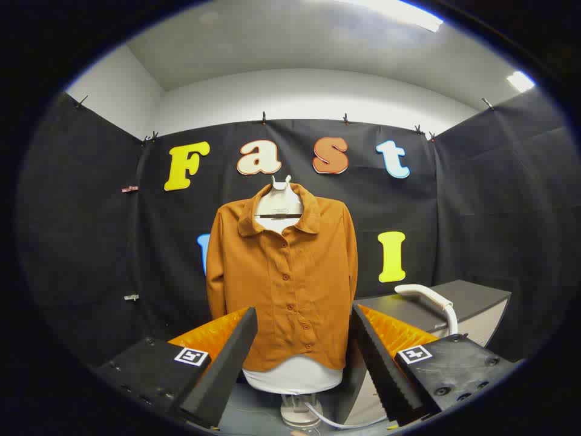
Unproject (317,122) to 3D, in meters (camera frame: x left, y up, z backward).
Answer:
(-0.149, 0.657, -1.046)

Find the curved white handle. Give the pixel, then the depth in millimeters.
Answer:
[427,293], 443 millimeters

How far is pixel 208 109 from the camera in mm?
1093

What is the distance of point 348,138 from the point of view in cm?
102.9

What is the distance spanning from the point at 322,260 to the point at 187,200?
789 mm

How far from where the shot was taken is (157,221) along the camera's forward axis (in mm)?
901

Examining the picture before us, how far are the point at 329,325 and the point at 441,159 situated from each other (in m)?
1.284

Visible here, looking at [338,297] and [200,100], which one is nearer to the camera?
[338,297]

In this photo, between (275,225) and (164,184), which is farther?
(164,184)

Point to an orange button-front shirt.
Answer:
(285, 278)

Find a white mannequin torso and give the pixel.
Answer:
(293,375)

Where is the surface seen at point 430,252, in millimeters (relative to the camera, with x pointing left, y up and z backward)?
(-805, -224, -927)

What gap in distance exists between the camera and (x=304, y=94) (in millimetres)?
1127

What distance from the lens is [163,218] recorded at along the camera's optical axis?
906mm

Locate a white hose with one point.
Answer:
[330, 422]

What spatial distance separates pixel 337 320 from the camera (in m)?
0.444

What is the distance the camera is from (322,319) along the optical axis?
449 mm

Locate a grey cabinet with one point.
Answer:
[475,303]

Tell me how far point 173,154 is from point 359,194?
3.614ft

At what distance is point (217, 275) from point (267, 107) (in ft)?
3.832

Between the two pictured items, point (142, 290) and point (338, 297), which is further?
point (142, 290)

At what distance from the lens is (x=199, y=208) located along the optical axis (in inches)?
36.35
